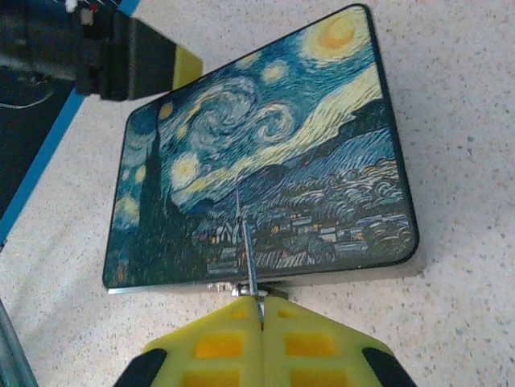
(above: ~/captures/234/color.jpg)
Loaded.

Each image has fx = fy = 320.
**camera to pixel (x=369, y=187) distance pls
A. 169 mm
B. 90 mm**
A.

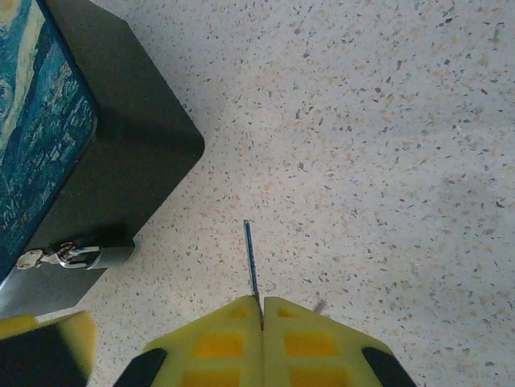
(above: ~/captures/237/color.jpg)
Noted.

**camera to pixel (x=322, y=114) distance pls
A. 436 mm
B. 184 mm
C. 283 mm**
B.

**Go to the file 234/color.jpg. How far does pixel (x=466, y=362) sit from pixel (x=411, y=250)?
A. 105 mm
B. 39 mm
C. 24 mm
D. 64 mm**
A.

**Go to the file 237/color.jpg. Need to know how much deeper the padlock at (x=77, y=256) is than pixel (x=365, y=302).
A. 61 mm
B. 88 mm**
A.

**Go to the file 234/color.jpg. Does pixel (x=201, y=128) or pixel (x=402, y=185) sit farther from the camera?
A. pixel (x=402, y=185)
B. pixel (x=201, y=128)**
B.

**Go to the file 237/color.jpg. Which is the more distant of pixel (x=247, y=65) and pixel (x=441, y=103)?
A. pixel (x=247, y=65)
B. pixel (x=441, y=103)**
A.

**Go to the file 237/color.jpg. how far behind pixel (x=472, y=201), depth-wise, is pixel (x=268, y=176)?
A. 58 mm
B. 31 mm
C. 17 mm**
A.

